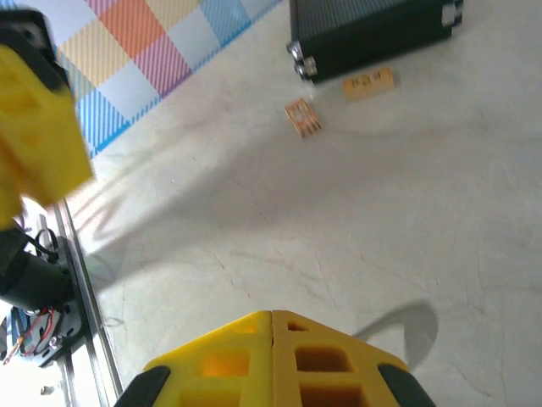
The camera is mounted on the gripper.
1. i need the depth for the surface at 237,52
approximately 63.8 centimeters
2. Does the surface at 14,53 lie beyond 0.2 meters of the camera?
no
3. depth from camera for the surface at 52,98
approximately 10.4 centimeters
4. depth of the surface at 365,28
approximately 40.6 centimeters
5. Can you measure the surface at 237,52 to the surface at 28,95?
approximately 59.4 centimeters
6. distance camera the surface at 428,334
approximately 24.6 centimeters
